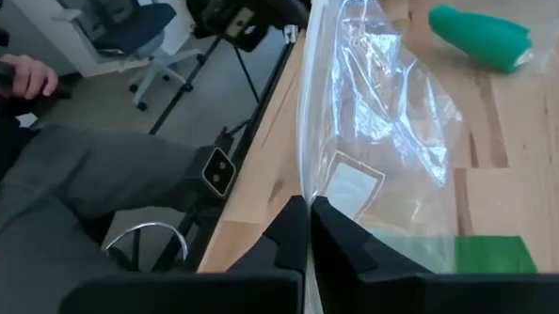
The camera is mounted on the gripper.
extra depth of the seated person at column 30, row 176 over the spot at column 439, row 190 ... 9 inches
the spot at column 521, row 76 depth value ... 12 inches
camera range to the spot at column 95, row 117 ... 98 inches
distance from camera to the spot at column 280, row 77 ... 19 inches
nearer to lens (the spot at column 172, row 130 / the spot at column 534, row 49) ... The spot at column 534, row 49
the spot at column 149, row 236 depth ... 50 inches
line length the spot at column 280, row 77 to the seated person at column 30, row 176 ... 17 inches
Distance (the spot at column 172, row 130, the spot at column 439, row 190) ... 73 inches
